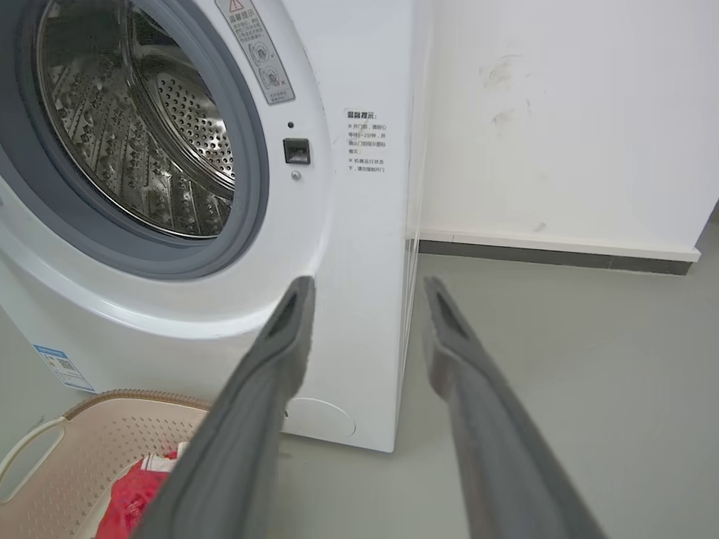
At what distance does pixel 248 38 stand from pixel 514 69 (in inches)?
25.38

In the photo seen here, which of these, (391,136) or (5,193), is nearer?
(391,136)

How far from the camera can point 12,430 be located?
621mm

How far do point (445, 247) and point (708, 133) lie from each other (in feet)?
1.97

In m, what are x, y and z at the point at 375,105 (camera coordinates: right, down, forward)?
(0.011, -0.119, 0.266)

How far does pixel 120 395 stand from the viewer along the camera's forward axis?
50.7cm

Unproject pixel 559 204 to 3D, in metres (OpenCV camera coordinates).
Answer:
(0.478, -0.156, 0.870)

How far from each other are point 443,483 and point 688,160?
821 millimetres

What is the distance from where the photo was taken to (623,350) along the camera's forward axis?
0.73m

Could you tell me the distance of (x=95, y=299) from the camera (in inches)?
19.52

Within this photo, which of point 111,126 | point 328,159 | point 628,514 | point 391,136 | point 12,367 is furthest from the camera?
point 12,367

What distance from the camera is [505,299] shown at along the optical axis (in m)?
0.87

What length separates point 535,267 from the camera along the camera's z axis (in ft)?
3.15

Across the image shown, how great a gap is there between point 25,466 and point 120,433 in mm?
192

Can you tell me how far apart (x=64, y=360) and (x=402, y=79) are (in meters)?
0.68

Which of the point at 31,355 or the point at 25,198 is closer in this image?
the point at 25,198

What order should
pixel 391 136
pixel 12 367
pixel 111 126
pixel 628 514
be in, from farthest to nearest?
pixel 12 367
pixel 111 126
pixel 628 514
pixel 391 136

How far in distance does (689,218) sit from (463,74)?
24.46 inches

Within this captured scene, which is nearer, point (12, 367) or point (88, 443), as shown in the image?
point (88, 443)

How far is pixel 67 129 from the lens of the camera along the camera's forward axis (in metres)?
0.48

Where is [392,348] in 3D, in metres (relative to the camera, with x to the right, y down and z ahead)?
(0.037, 0.089, 0.418)

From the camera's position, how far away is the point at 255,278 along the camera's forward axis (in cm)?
42.1

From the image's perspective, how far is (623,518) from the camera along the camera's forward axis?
49.0 centimetres
